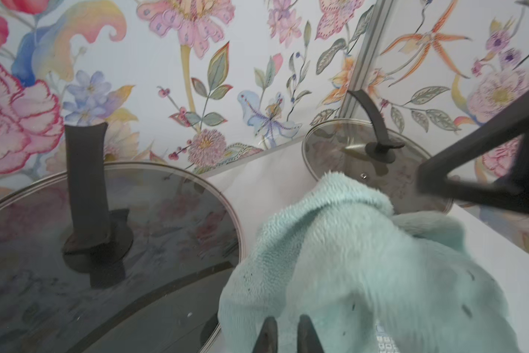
In the end effector frame, the vertical misalignment between the approach axis and the pale mint-green cloth at pixel x=345, y=263 is 0.014 metres up.
The TCP must translate sideways to align with the pale mint-green cloth at pixel x=345, y=263, by 0.024 metres to the right.
Along the tool axis, the pale mint-green cloth at pixel x=345, y=263 sits beyond the tool tip by 0.019 metres.
